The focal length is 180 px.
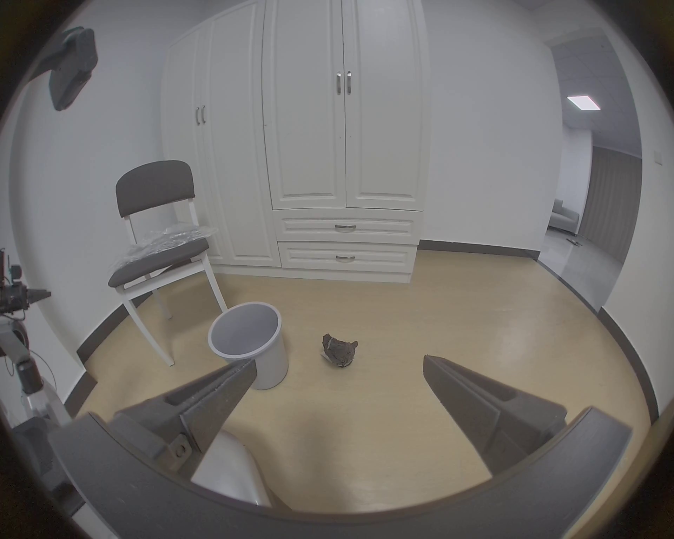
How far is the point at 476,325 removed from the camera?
0.75 m

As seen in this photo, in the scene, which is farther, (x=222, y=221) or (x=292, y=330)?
(x=222, y=221)

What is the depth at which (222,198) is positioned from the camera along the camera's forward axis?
921 mm

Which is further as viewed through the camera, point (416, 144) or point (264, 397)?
point (416, 144)

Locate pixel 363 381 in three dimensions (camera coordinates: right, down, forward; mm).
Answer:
(91, 387, 571)

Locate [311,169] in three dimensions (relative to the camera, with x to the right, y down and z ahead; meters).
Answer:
(-0.126, -0.486, 0.813)

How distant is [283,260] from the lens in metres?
1.10

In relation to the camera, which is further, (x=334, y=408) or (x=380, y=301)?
(x=380, y=301)

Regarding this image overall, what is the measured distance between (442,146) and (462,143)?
0.18m

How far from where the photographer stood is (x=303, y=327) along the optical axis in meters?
0.80

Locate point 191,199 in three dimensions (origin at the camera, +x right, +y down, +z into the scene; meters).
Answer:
(-0.721, -0.345, 0.713)

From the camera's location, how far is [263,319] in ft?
1.97

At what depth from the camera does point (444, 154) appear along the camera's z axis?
111.2cm

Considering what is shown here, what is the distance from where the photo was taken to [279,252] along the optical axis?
3.510ft

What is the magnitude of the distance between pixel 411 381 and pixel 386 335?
0.23 m

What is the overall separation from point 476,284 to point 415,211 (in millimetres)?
698

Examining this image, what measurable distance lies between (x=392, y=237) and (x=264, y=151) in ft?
2.62

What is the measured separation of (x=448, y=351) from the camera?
0.65 m

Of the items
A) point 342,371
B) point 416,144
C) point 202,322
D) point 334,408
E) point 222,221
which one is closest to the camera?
point 334,408

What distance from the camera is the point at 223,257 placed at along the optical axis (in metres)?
1.13

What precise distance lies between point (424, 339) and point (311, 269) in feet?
2.40

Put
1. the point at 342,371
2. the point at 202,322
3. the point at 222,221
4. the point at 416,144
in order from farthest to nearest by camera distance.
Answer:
1. the point at 222,221
2. the point at 202,322
3. the point at 416,144
4. the point at 342,371

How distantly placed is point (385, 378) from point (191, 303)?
113.9cm
